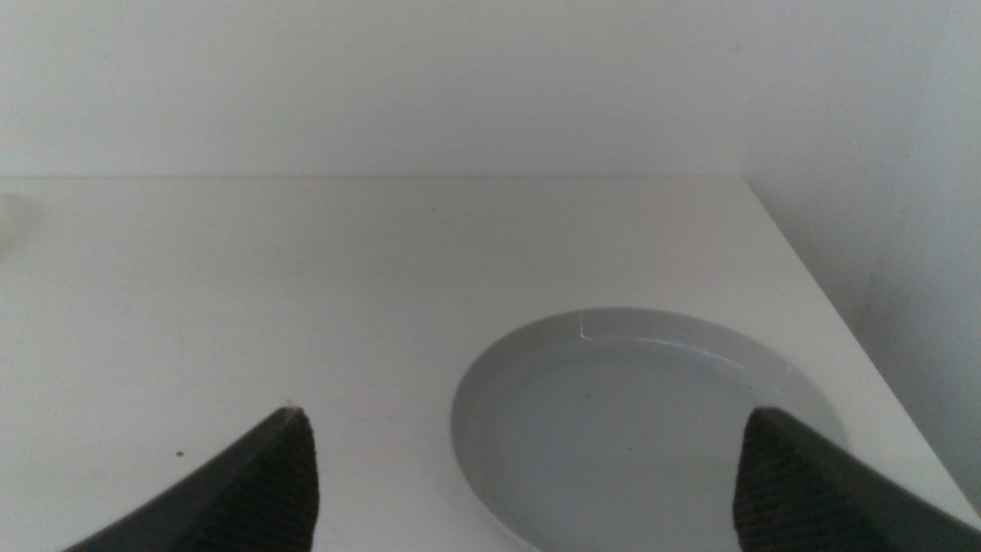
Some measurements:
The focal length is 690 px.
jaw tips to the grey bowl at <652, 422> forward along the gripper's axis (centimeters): 20.7
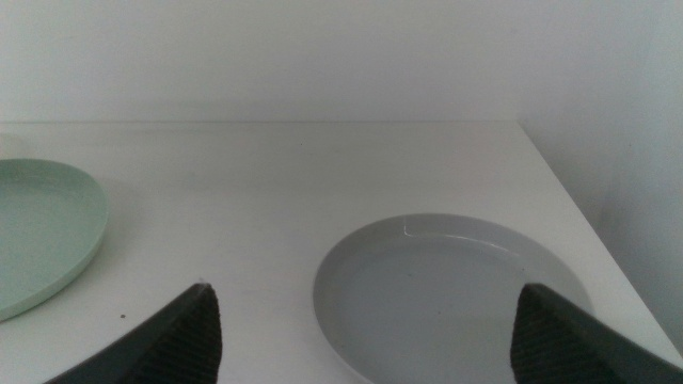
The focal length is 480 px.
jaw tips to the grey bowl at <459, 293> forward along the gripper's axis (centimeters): 20.6
